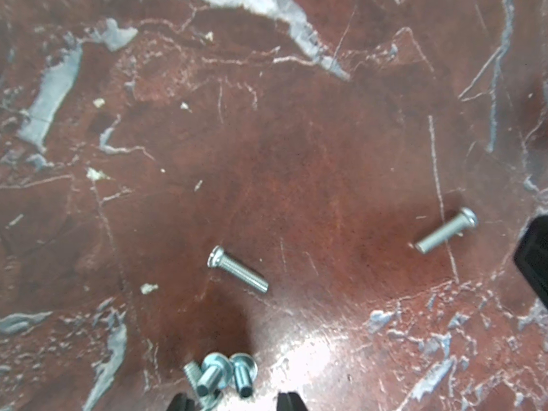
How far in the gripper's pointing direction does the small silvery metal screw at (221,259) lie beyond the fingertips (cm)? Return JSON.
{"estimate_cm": 3.1}
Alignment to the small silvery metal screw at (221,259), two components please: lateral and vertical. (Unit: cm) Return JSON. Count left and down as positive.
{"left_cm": 0.4, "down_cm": -2.7}
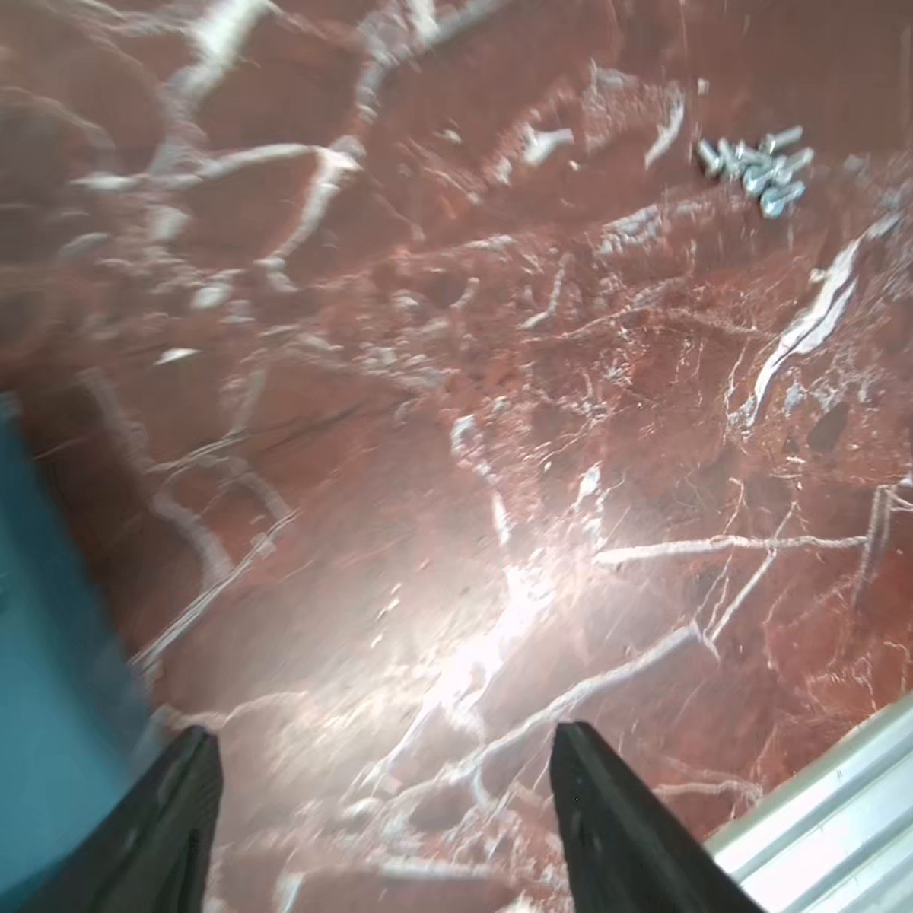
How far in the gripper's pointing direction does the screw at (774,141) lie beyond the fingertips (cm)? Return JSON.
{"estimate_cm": 21.6}
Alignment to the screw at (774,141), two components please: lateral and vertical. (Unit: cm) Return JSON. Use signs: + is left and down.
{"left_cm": -18.6, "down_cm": -10.4}
